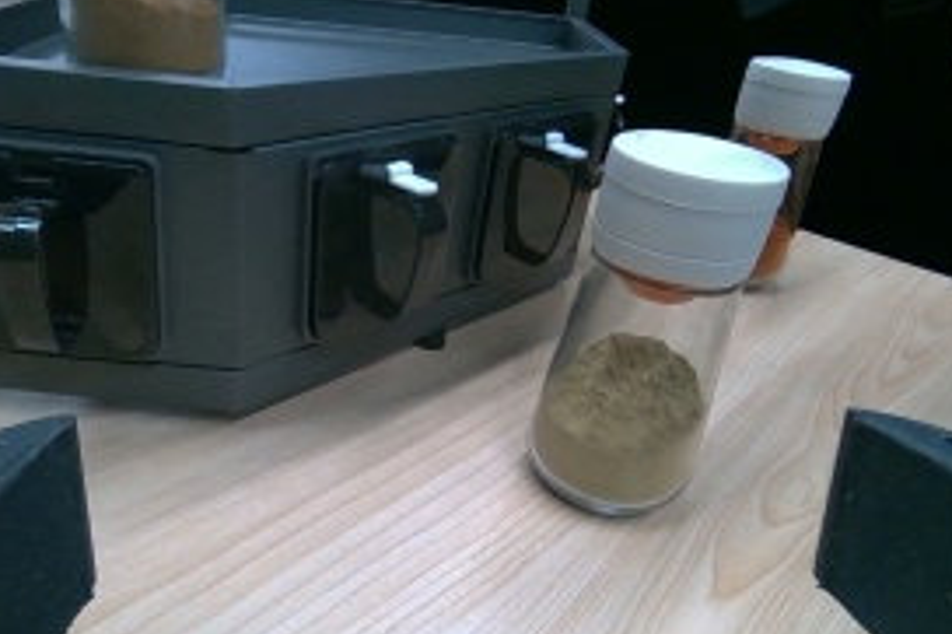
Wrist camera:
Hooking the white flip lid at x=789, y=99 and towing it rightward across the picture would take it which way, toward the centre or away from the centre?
away from the centre
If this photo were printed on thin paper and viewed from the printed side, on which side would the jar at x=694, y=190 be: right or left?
right
